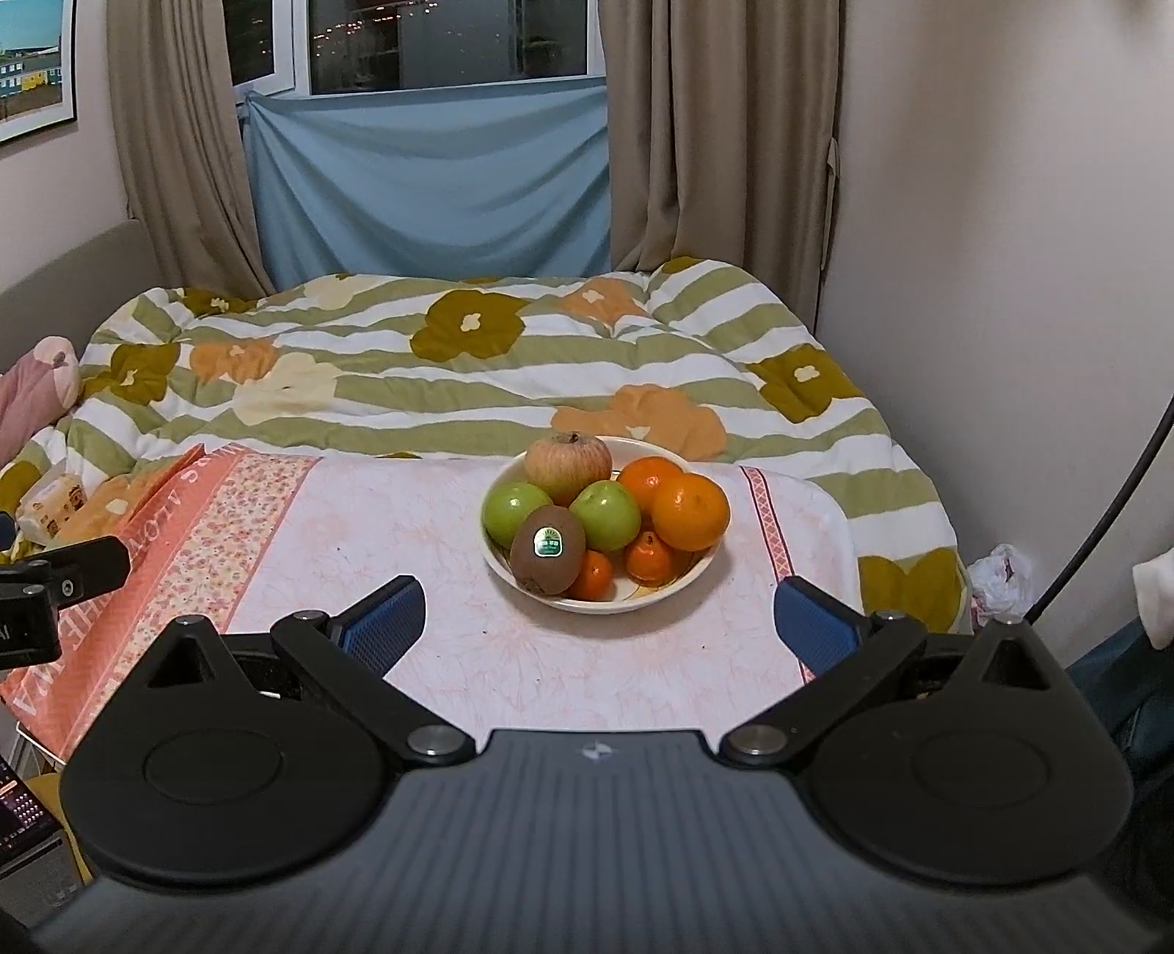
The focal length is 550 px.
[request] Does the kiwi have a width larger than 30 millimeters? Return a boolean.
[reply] True
